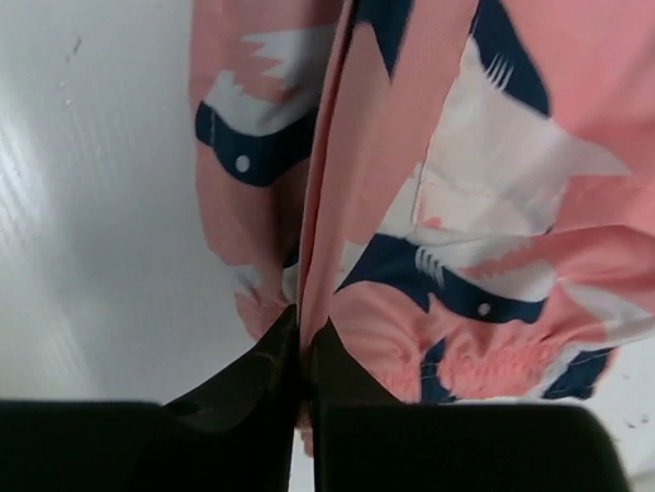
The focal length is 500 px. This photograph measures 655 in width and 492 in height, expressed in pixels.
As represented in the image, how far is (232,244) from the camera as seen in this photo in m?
0.179

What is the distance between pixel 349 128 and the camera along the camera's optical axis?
0.464ft

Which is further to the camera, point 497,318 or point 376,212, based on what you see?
point 497,318

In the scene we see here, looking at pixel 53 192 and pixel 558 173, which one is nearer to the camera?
pixel 53 192

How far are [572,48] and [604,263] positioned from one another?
96mm

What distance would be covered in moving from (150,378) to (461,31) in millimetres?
180

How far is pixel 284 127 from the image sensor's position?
0.158 metres

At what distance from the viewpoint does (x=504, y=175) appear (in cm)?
18.7

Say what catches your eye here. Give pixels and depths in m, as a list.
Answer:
- shorts [517, 142]: 0.182 m

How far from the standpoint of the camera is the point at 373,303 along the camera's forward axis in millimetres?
192

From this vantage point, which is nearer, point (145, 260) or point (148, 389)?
point (145, 260)

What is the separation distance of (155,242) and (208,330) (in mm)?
47

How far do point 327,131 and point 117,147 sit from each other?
0.066m

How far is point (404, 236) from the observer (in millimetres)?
186

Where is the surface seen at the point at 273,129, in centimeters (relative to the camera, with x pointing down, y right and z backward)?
(-3.7, -1.7, -15.8)

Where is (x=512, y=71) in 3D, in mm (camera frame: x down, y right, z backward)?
(-59, 63, -169)

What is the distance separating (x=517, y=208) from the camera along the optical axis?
0.639 feet

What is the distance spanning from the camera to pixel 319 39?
14.8 cm
